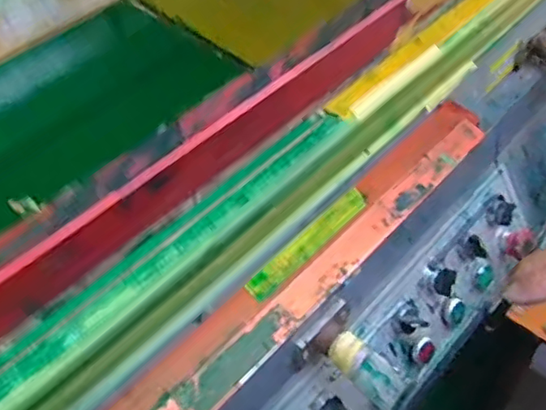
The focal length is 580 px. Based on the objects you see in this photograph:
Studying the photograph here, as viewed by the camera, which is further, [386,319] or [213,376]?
[386,319]

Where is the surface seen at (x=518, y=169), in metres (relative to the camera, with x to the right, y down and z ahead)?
(0.293, -0.042, 0.666)

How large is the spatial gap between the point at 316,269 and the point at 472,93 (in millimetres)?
285

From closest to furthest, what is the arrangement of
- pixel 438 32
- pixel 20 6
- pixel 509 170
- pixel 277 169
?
pixel 20 6 → pixel 277 169 → pixel 438 32 → pixel 509 170

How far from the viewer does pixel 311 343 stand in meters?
0.509

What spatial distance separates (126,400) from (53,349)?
6.3 cm

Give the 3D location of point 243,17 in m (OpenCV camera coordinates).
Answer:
(-0.036, -0.234, 0.710)

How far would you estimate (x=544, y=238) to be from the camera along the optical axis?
729 mm

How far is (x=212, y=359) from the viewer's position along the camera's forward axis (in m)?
0.409

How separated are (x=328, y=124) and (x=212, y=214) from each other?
13.9 centimetres

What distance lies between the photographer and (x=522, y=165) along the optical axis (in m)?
0.668

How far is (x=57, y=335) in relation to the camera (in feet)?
1.390

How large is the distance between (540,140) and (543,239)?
0.452 ft

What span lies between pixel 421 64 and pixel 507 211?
0.655 feet

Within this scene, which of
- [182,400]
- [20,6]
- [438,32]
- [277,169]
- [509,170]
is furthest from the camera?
[509,170]

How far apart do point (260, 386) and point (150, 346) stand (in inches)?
4.83

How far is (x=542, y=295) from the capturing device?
1.050 feet

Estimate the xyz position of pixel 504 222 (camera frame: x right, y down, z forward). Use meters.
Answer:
(0.264, 0.019, 0.642)

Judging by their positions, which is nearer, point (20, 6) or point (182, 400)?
point (20, 6)

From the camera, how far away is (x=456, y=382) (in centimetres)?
112.8

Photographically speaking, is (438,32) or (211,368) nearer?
(211,368)

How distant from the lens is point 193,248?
457mm

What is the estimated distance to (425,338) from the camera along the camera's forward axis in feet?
1.975
